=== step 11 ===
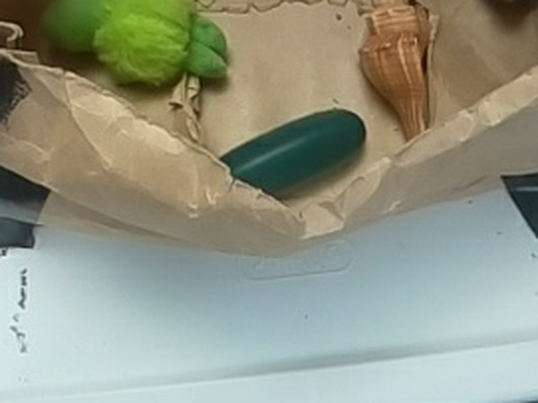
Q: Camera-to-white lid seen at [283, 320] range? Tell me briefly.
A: 28.4 centimeters.
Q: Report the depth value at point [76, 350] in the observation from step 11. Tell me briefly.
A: Roughly 27.9 centimeters from the viewpoint.
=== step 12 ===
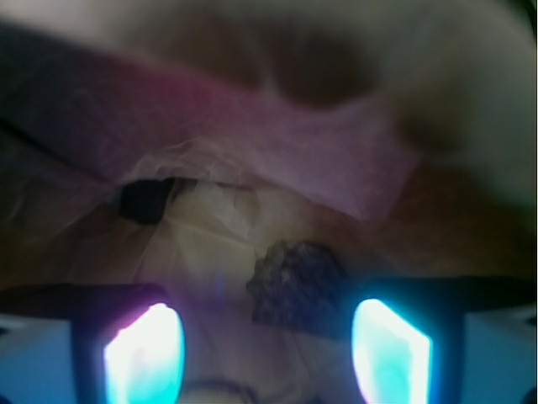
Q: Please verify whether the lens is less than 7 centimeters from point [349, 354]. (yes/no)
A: no
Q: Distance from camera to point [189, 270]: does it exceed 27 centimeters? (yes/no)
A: no
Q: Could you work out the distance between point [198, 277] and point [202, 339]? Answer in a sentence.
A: That's roughly 2.3 centimeters.
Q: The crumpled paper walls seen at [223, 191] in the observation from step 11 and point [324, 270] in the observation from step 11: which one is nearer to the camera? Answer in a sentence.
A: The crumpled paper walls seen at [223, 191] in the observation from step 11 is closest.
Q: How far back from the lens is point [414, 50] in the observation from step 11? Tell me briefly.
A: Roughly 27.6 centimeters.
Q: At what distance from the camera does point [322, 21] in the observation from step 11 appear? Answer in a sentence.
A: I'd say 30.8 centimeters.
